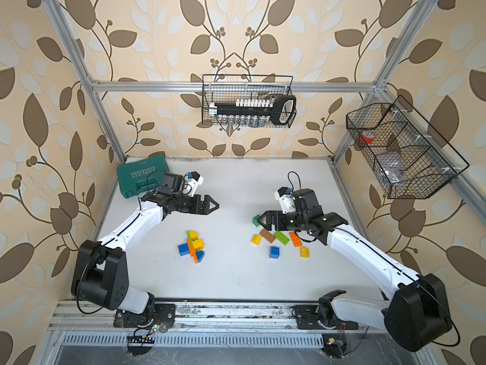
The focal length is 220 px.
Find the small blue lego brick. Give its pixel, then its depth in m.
(184, 249), 0.882 m
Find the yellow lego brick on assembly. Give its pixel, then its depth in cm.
(198, 244), 89.6 cm
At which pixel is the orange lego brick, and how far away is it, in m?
(193, 252), 0.874 m
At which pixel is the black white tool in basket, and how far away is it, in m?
(282, 109), 0.848 m
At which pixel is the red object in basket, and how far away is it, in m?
(367, 136), 0.887 m
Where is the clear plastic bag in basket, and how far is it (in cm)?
(393, 171), 74.5 cm
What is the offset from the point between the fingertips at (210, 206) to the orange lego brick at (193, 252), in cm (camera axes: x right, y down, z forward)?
-6.8, 18.2, 3.6
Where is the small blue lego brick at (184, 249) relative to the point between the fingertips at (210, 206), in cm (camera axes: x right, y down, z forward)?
-10.5, 17.5, 4.3
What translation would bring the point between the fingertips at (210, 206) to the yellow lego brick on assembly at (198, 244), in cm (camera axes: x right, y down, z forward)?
-4.9, 16.0, 5.7
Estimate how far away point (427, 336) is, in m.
0.40
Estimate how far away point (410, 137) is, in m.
0.75
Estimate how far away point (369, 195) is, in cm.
101.5
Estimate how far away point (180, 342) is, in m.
0.71
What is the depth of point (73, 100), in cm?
85.6
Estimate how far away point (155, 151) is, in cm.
122.8
